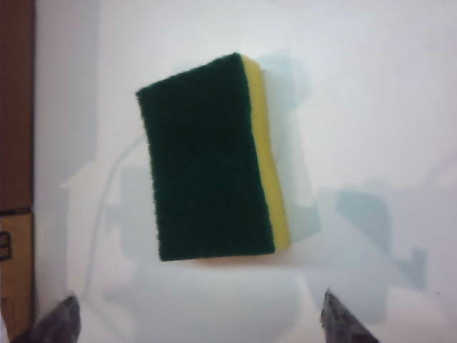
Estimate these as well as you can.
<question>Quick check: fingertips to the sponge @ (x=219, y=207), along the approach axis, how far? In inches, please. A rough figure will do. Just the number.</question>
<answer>3</answer>
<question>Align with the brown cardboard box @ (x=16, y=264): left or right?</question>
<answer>left</answer>
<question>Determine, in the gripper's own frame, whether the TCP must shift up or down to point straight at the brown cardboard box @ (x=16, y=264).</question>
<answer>down</answer>
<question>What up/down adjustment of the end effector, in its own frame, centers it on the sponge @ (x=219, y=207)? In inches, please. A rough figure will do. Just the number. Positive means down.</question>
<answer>1</answer>
